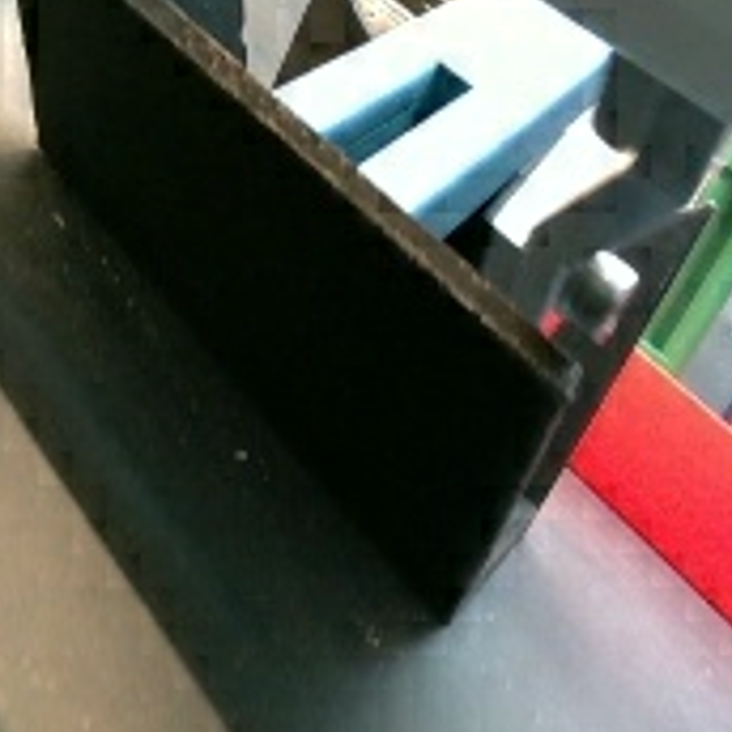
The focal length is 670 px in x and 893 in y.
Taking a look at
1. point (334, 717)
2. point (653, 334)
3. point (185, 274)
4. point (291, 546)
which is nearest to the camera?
point (334, 717)

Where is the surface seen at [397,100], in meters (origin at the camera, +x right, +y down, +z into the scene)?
(0.007, -0.048, 0.161)

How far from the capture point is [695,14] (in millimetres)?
67

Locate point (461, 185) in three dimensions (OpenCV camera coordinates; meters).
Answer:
(0.021, -0.030, 0.148)

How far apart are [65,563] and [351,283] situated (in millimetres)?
47

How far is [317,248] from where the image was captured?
0.312ft

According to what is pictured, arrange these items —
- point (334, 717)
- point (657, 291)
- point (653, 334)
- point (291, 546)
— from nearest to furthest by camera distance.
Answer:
point (334, 717)
point (291, 546)
point (657, 291)
point (653, 334)

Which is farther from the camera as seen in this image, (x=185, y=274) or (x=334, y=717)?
(x=185, y=274)

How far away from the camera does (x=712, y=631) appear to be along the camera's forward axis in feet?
0.839

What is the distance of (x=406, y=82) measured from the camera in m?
0.162

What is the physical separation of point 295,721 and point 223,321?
2.46 inches

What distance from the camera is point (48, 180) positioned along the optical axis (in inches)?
5.50

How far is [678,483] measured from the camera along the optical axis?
30.4 cm

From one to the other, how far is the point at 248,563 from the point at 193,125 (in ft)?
0.174

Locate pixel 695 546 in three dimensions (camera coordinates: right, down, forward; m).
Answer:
(0.140, 0.058, 0.300)

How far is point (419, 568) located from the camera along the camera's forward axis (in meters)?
0.108

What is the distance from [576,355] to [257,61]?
1.292 feet

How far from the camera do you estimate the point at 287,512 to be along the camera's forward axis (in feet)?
0.335

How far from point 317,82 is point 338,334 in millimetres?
68

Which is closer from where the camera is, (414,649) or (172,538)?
(172,538)

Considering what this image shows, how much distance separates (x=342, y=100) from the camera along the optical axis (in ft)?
0.491

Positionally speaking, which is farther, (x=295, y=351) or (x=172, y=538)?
(x=295, y=351)

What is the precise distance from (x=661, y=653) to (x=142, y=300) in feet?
0.499
